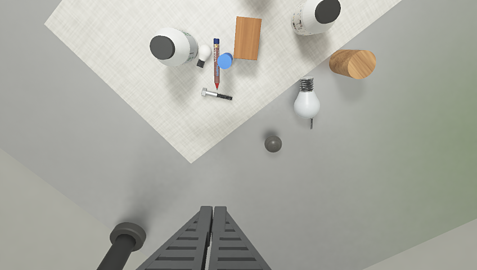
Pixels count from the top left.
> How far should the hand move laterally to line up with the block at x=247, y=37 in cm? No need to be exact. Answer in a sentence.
I'd say 3 centimetres right.
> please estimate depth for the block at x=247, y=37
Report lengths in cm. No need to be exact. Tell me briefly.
34 centimetres from the camera.
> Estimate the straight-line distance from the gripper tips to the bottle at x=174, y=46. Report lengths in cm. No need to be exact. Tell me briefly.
Looks like 25 centimetres.
